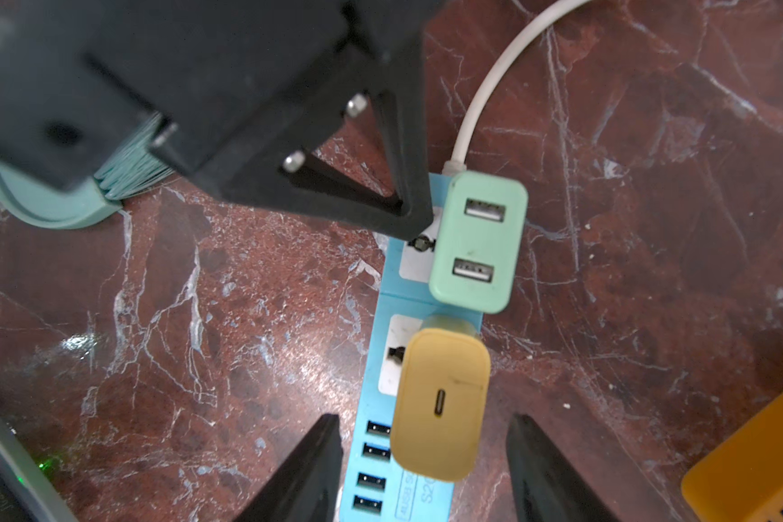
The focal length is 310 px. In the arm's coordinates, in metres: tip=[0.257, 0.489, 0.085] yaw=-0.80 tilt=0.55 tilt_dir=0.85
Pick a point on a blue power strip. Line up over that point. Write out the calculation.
Blue power strip: pixel (386, 494)
Going straight down, the gripper lands at: (425, 426)
Offset right in the picture ≈ -0.019 m
Offset up in the picture ≈ -0.046 m
Picture right, in the arm's axes = (cos(yaw), sin(yaw)) = (cos(-0.80), sin(-0.80)) = (0.697, -0.717)
Picture up, in the arm's axes = (-sin(yaw), cos(yaw)) = (0.717, 0.697)
Move = offset right * picture right + offset up * picture up = -0.019 * (0.697, -0.717) + (-0.046) * (0.717, 0.697) = (-0.046, -0.018) m
Target = tip + move = (0.257, 0.489) + (-0.046, -0.018) = (0.211, 0.471) m
Distance to move = sqrt((-0.046)^2 + (-0.018)^2) = 0.049 m
Lined up before the move (within 0.02 m)? 0.049 >= 0.02, so no
